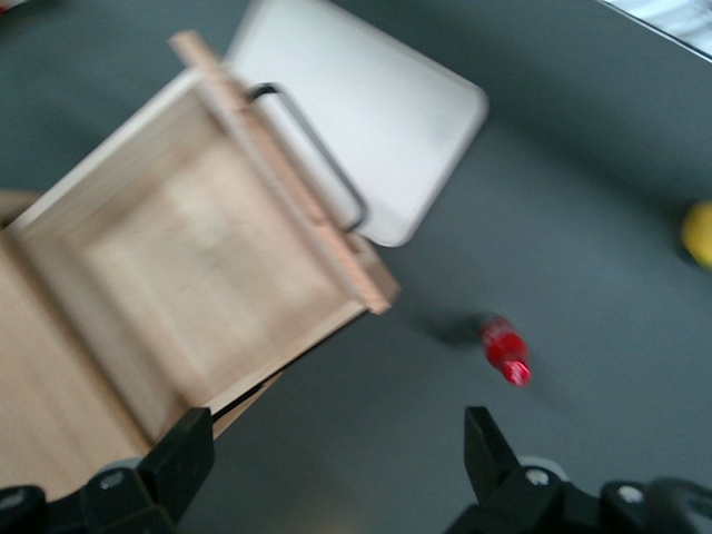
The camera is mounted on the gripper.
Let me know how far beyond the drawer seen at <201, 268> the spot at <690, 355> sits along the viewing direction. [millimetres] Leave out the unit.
185
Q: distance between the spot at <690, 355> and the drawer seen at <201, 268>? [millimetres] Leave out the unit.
672
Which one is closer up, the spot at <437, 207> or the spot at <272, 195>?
spot at <272, 195>
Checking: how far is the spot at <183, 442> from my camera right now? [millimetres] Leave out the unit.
121
